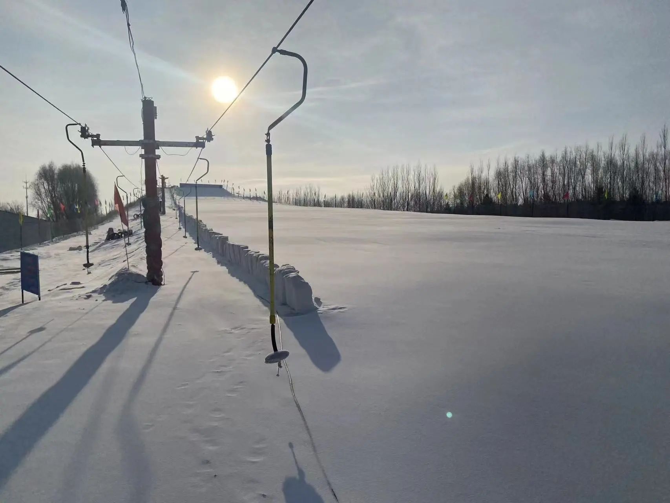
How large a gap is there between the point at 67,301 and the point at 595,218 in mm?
52840

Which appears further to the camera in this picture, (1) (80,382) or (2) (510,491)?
(1) (80,382)

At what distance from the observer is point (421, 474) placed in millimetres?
2631

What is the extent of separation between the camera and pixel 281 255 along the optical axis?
12758mm

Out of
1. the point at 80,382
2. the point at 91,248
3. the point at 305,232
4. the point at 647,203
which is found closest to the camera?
the point at 80,382

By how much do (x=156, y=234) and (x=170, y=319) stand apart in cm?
363

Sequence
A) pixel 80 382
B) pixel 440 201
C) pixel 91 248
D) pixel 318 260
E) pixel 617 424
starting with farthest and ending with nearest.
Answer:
pixel 440 201
pixel 91 248
pixel 318 260
pixel 80 382
pixel 617 424

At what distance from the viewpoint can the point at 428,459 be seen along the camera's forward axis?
276 cm

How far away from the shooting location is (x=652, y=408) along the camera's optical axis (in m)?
3.27

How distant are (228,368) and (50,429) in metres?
1.57

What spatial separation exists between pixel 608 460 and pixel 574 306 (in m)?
3.91

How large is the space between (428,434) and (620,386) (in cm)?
199

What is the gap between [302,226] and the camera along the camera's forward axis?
27281 mm

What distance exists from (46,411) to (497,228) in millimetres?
23330

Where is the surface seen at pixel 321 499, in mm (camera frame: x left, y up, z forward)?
(84, -1509, 2418)

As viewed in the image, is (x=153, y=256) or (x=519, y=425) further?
(x=153, y=256)

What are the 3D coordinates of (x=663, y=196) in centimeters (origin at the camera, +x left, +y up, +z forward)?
(-4298, 722, 5203)

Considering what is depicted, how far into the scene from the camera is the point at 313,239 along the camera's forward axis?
1783cm

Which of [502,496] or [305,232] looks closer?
[502,496]

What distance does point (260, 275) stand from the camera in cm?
845

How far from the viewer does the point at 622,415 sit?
3.19m

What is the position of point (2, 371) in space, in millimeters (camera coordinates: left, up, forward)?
(3613, -1297, 4312)

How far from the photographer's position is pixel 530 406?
132 inches
